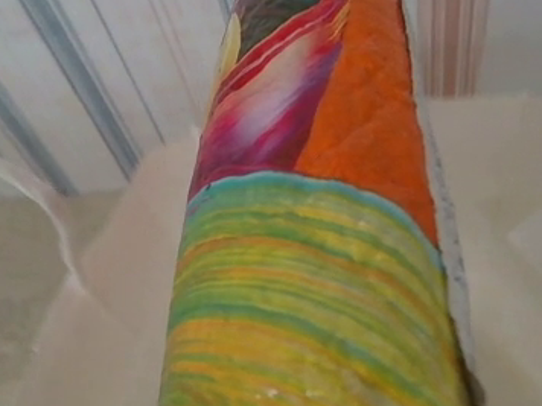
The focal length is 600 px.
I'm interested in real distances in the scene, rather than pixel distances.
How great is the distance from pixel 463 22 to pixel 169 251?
26.0cm

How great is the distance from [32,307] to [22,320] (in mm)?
14

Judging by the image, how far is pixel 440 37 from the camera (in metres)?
0.405

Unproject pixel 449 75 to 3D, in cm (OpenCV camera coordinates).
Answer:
(12.3, -8.7, 42.8)

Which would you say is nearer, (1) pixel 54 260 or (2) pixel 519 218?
(2) pixel 519 218

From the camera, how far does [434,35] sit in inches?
15.92

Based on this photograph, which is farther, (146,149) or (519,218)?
(146,149)

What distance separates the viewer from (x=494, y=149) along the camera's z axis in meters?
0.205

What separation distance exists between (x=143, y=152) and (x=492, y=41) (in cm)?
28.6

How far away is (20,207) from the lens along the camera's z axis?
22.91 inches

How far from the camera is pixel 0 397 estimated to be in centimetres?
46.0

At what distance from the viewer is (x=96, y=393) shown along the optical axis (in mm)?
211

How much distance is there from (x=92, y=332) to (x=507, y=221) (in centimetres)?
15.4

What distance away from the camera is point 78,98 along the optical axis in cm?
47.5

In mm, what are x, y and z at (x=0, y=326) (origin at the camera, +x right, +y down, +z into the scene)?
(-236, 107, 502)

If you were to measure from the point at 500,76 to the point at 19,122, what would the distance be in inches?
14.89

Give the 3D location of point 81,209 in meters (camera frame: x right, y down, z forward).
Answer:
(-0.181, 0.006, 0.563)

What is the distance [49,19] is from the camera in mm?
415

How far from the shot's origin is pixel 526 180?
0.202 m

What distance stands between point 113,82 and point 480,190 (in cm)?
32.2
